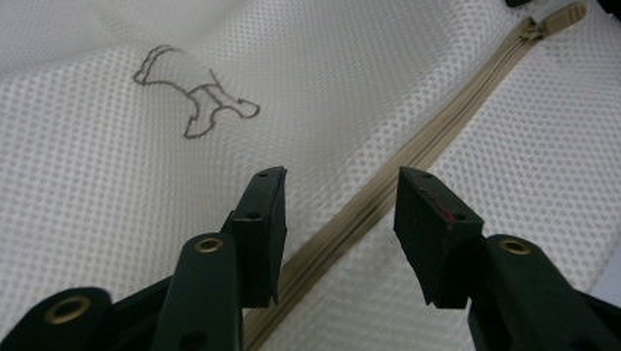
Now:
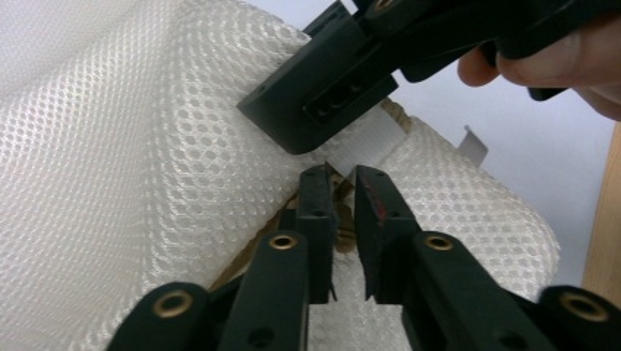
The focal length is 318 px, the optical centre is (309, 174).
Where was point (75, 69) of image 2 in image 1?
[236, 19]
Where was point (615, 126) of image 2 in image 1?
out of view
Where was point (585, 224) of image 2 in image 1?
out of view
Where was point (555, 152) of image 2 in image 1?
out of view
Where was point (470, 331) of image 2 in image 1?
on the gripper
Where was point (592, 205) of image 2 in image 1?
out of view
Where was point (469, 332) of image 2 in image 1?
on the gripper
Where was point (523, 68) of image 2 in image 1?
out of view
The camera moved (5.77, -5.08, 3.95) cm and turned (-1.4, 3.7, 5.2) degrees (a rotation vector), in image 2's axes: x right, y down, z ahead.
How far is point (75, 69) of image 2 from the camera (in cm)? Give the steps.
Same point in image 1: (236, 19)
Lens distortion: small
Without the rotation = (236, 19) rotated by (1.4, -3.7, -5.2) degrees = (198, 15)
Disparity in x = 198 - 75 = 123 px
Pixels from centre = 198 - 309 = -111 px
Depth = (focal length * move right - pixels from centre * move ahead) / disparity = (318 * 5.77 - (-111) * 3.95) / 123 = (1834.86 - (-438.45)) / 123 = 2273.31 / 123 = 18.5 cm
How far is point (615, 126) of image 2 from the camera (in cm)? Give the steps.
Same point in image 1: out of view, so can't triangulate
Depth by eye: about 26.6 cm
